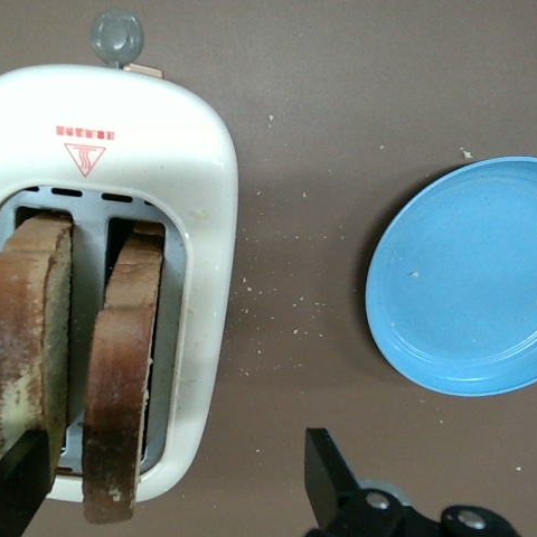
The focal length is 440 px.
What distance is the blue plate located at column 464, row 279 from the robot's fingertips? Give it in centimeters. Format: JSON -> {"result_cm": 30.1}
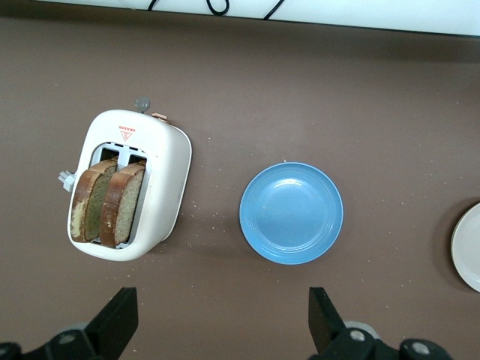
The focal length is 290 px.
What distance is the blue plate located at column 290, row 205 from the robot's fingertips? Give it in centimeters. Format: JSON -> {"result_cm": 42.3}
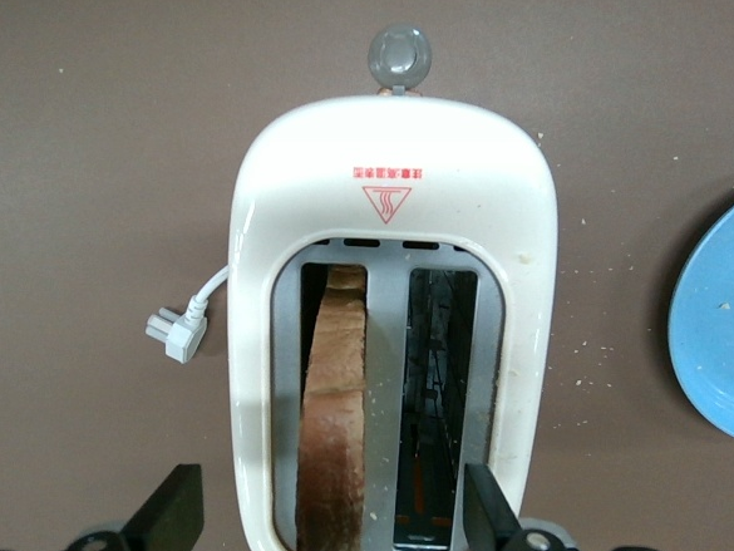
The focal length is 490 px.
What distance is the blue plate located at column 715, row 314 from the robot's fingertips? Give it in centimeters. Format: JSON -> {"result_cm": 30.3}
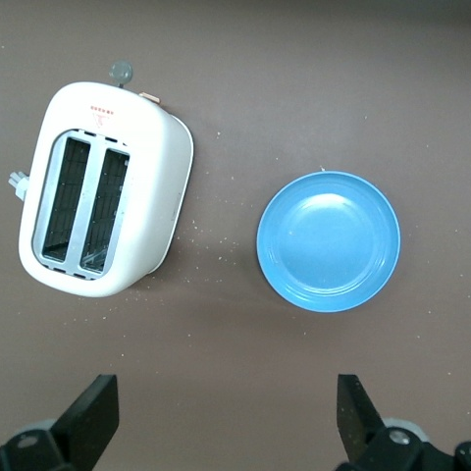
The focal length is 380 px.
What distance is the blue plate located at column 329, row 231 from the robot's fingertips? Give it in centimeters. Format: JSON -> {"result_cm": 40.4}
